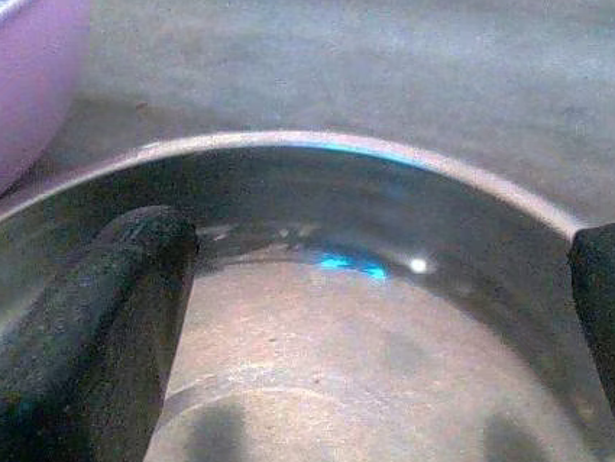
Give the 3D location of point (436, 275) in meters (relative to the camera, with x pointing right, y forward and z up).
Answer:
(0.031, 0.139, -0.011)

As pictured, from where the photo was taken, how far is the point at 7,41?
11.1cm

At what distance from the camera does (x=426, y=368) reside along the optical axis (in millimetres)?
129

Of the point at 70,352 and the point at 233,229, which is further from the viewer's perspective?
the point at 233,229

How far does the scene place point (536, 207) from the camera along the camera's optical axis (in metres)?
0.127

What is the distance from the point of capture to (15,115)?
12.3 cm

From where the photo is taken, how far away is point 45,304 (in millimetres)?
66

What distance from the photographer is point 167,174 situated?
0.469 feet

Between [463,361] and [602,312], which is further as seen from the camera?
[463,361]

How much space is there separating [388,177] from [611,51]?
4.67 inches

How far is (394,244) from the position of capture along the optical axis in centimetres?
14.4

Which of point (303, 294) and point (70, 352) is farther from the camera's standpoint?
point (303, 294)

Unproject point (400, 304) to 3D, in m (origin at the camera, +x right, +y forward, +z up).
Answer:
(0.022, 0.138, -0.017)

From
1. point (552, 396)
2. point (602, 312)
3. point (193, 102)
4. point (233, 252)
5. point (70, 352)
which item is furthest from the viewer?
point (193, 102)

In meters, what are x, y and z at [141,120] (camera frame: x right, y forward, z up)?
(-0.052, 0.184, 0.035)

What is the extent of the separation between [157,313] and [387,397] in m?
0.064

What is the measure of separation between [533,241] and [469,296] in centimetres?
2.0

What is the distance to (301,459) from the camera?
11.8cm

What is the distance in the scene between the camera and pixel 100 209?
0.463ft

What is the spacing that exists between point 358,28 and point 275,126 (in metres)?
0.064

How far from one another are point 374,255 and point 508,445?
0.170 feet

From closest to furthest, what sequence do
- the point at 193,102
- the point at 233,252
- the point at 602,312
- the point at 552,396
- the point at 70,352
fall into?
the point at 70,352 → the point at 602,312 → the point at 552,396 → the point at 233,252 → the point at 193,102
